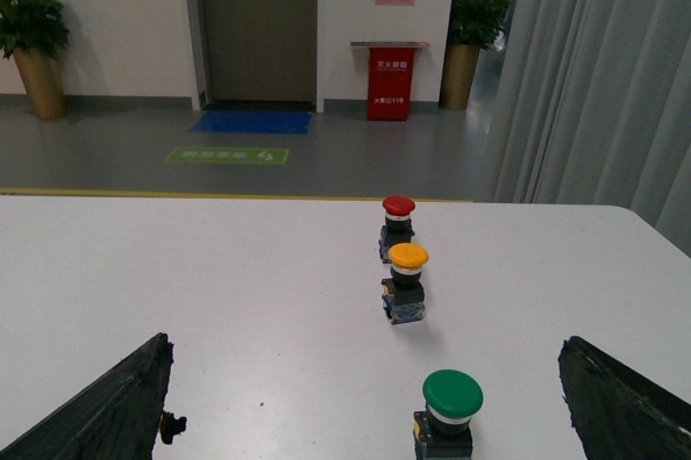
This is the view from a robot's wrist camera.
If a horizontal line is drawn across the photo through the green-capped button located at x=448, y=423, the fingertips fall above it.
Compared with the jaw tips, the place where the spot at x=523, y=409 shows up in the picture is lower.
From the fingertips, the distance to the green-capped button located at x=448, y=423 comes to 21.9 centimeters.
